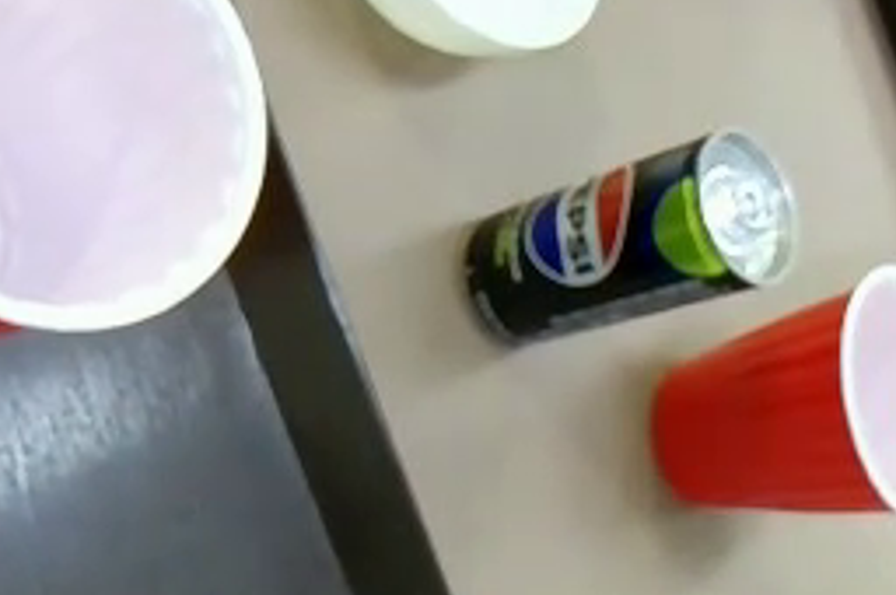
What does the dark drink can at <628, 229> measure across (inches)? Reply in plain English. The real width of the dark drink can at <628, 229> is roughly 1.9 inches.
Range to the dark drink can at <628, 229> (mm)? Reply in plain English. The distance from the camera to the dark drink can at <628, 229> is 410 millimetres.
